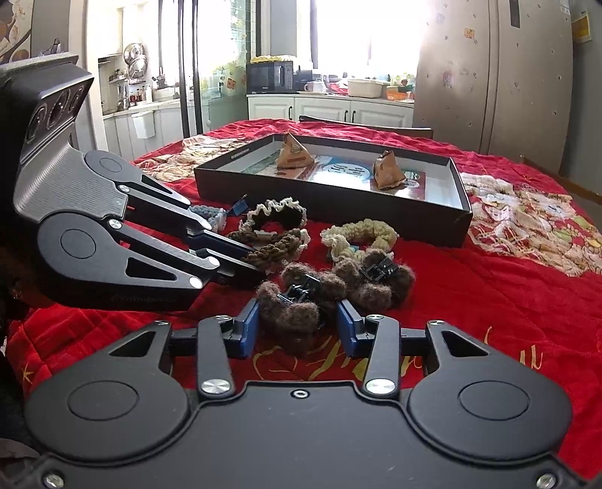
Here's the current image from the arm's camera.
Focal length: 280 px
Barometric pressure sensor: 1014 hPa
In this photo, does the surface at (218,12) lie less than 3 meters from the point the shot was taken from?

Yes.

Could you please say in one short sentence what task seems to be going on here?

Two grippers seem to be handling or sorting hair accessories on a table.

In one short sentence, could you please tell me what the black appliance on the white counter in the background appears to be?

It appears to be a microwave oven.

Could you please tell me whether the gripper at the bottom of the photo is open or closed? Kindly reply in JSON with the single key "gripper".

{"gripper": "open"}

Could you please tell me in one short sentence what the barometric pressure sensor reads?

The barometric pressure sensor reads 1014 hPa.

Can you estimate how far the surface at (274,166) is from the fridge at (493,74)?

Close to 1.37 meters.

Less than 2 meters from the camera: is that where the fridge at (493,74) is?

Yes.

